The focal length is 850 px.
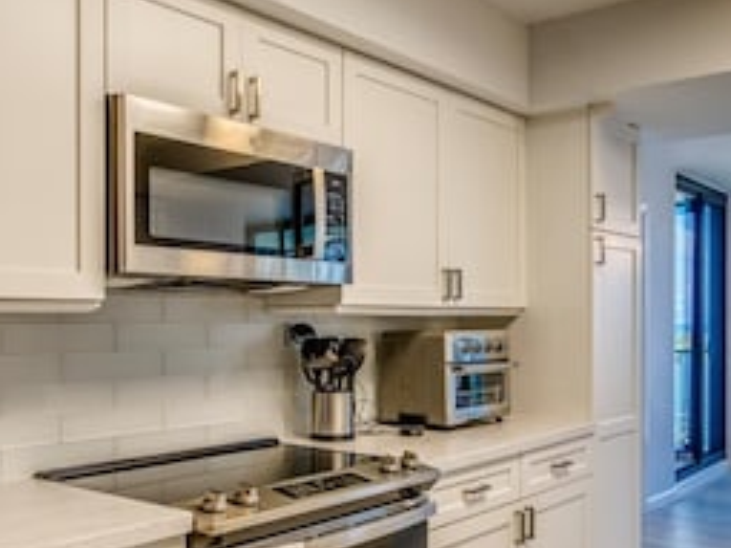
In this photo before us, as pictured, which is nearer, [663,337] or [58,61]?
[58,61]

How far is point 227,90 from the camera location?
2287 mm

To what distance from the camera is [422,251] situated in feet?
9.64

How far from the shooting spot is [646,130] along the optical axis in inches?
145

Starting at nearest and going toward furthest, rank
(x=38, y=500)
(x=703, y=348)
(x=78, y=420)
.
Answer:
(x=38, y=500) → (x=78, y=420) → (x=703, y=348)

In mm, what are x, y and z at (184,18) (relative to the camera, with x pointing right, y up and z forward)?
(-443, 635, 2211)

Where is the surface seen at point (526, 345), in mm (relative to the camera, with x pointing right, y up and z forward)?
(673, -300, 3443)

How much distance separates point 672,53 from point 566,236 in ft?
2.61

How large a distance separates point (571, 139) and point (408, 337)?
3.50ft

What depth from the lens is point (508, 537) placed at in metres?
2.73

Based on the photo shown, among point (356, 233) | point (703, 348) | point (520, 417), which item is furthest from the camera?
point (703, 348)

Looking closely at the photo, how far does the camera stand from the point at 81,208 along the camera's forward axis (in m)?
1.97

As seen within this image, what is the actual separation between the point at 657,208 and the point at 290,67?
12.7ft

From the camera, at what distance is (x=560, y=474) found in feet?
9.88

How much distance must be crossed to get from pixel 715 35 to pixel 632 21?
0.34 meters

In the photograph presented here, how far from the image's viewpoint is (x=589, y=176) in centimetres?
334

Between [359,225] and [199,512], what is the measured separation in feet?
3.85

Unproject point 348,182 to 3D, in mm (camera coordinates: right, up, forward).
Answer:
(-40, 262, 2498)

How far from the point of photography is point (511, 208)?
3433 mm

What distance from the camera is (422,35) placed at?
285 centimetres

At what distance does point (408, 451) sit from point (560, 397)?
1.06m

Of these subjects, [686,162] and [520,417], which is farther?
[686,162]
